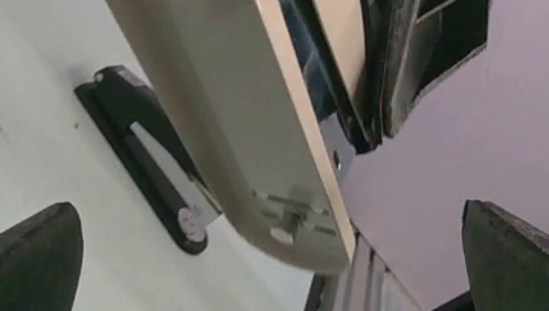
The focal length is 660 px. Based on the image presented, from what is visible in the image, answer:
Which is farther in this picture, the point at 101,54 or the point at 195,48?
the point at 101,54

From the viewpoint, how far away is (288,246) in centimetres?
18.4

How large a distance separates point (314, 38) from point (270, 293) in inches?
16.45

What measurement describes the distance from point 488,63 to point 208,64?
2.032 feet

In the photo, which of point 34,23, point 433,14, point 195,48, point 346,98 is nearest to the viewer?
point 195,48

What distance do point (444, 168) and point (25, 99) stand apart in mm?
480

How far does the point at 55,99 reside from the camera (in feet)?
1.513

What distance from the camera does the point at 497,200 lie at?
0.750 metres

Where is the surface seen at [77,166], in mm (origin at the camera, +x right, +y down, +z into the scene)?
(-131, 7, 437)

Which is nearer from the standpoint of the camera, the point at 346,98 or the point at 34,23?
the point at 346,98

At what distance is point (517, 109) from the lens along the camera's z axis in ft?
2.328

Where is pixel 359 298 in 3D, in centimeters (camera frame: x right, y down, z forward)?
(8.7, 14.6, 67.7)

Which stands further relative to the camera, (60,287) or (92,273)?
(92,273)

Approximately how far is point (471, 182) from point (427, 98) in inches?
4.41

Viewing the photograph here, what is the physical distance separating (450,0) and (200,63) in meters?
0.111

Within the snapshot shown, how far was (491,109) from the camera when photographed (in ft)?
2.344

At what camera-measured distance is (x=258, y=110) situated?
139mm

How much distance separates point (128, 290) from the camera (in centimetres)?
41.0

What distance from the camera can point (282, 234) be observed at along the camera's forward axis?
0.593 feet

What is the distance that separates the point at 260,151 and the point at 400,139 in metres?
0.612

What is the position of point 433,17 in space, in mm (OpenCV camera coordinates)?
(52, -45, 213)

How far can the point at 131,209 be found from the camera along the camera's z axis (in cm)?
46.0

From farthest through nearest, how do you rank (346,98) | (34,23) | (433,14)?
(34,23)
(433,14)
(346,98)
